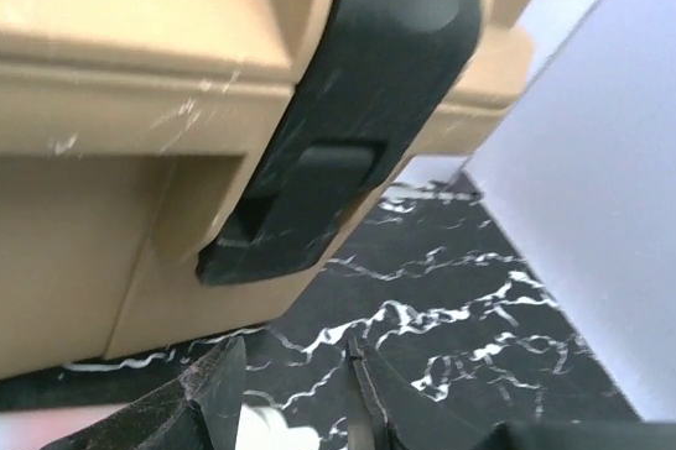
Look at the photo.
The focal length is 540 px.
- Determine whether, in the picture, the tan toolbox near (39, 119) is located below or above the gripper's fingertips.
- The tan toolbox near (39, 119) appears above the gripper's fingertips in the picture.
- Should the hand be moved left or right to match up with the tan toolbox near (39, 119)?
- To reach the tan toolbox, the hand has to go left.
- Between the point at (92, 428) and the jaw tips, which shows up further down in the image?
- In the image, the point at (92, 428) appears further down.
